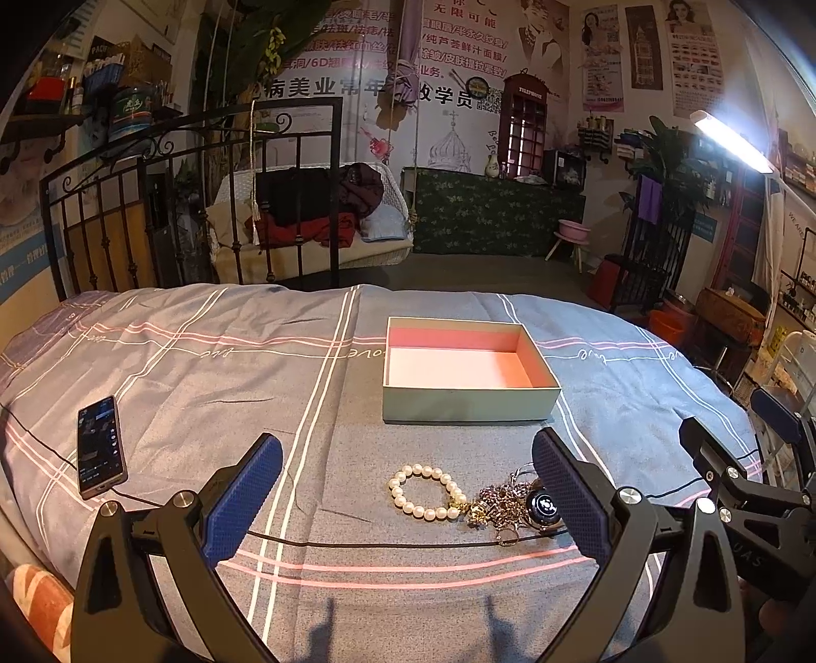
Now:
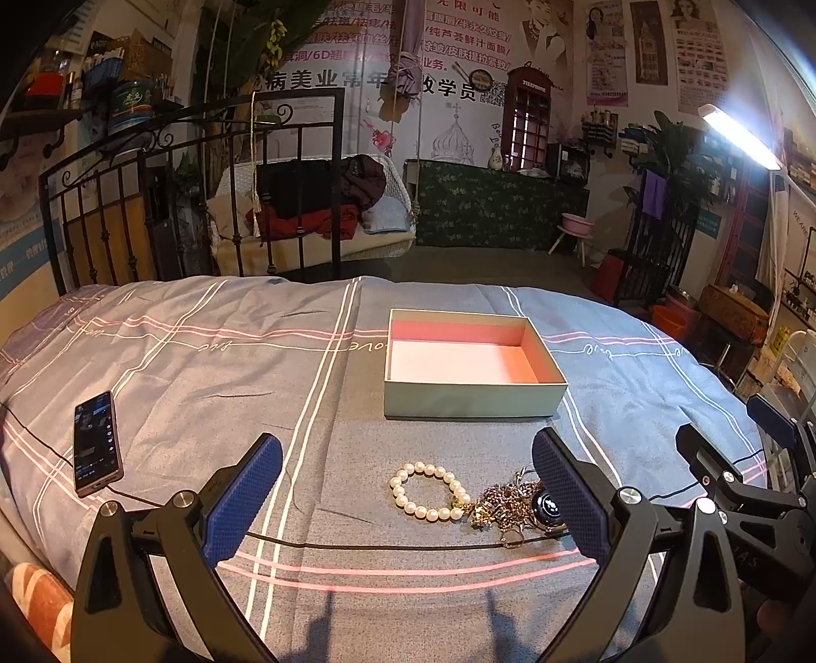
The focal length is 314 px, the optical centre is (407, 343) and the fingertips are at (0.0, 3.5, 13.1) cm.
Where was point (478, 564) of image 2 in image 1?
[475, 561]
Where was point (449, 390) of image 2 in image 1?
[446, 394]
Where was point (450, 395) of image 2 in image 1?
[447, 399]
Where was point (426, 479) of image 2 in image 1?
[424, 480]
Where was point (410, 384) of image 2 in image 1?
[408, 389]
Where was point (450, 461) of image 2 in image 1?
[447, 463]
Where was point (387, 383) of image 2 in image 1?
[386, 388]
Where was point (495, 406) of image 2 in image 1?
[491, 410]
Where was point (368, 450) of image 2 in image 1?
[367, 453]
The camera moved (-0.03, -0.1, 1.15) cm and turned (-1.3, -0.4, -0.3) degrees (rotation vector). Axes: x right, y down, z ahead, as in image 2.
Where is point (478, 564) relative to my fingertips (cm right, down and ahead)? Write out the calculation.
Match in image 1: (475, 561)
Lens distortion: too large to triangulate
Depth ≈ 18.6 cm
Right of the camera ≈ 5.3 cm
Down from the camera ≈ 16.4 cm
From the fingertips = (right, down, depth) − fingertips = (5.3, 16.4, 18.6) − (0.0, 3.5, 13.1) = (5.3, 12.9, 5.5) cm
Between the fingers? no
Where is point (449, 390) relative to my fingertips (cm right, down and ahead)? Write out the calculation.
Match in image 1: (446, 394)
Lens distortion: small
Corrected for the turn = (446, 394) rotated by (1.3, 0.4, 0.3) degrees = (448, 387)
Shift in y = 387 − 390 = -3 px, too small to triangulate
Depth ≈ 30.8 cm
Right of the camera = (x − centre x) × depth ÷ focal length = (449 − 407) × 30.8 ÷ 314 = 4.1 cm
Down from the camera = (y − centre y) × depth ÷ focal length = (390 − 343) × 30.8 ÷ 314 = 4.6 cm
From the fingertips = (right, down, depth) − fingertips = (4.1, 4.6, 30.8) − (0.0, 3.5, 13.1) = (4.1, 1.1, 17.7) cm
Between the fingers? no
